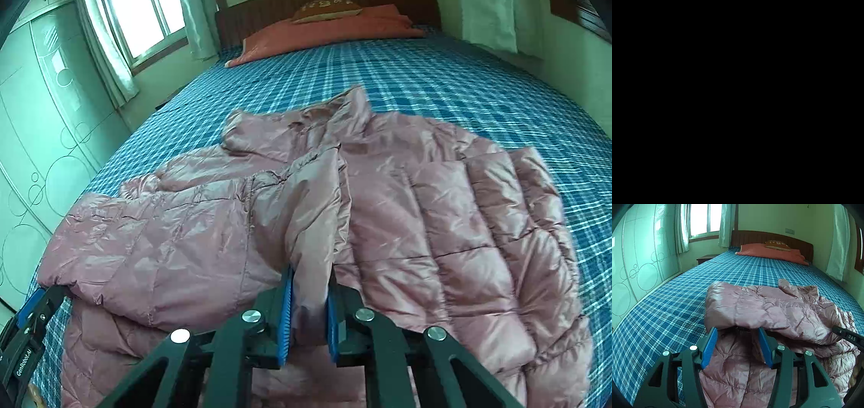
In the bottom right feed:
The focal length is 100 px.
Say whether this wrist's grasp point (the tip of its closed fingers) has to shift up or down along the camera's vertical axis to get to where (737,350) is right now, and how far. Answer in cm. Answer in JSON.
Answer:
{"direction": "down", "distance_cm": 4.0}

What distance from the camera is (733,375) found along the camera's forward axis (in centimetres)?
12.0

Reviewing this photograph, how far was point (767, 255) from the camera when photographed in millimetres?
1101

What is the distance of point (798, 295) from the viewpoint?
11.57 inches

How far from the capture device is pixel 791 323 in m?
0.140

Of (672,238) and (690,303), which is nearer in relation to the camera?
(690,303)

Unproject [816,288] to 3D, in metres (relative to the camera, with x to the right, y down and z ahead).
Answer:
(0.335, -0.074, 0.303)

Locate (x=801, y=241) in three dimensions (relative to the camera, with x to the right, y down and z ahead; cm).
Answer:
(114.8, -116.1, 116.2)

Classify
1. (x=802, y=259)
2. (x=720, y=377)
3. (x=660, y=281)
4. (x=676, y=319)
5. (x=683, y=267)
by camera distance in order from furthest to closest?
(x=683, y=267) → (x=660, y=281) → (x=802, y=259) → (x=676, y=319) → (x=720, y=377)

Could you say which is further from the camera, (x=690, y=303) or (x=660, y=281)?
(x=660, y=281)

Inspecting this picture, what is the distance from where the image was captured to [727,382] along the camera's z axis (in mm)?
111

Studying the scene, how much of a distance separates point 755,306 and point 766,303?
3.0 centimetres

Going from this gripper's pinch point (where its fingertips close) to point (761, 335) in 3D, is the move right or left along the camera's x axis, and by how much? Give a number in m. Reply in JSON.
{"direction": "right", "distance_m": 0.027}

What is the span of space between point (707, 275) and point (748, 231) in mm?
1482

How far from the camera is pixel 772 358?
0.216ft

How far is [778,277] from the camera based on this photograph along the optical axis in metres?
0.493

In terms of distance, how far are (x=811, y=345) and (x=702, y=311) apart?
0.912 feet

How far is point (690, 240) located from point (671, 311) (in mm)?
2103

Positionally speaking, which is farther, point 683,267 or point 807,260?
point 683,267

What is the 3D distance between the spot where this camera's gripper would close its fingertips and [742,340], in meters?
0.044

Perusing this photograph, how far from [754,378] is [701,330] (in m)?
0.153

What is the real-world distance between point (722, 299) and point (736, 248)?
1636 mm

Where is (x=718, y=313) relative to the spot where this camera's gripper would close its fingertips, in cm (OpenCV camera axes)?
(-2.7, -2.5, 0.7)

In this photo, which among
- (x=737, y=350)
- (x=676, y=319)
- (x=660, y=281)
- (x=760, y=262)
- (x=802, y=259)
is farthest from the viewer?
(x=660, y=281)

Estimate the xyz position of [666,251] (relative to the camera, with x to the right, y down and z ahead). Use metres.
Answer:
(-1.408, -1.099, 1.306)

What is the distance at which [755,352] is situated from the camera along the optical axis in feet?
0.476

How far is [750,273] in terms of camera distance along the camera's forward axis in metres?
0.502
